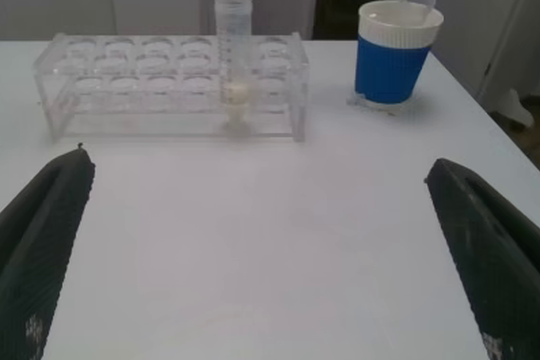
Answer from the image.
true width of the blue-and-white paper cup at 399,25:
0.063 meters.
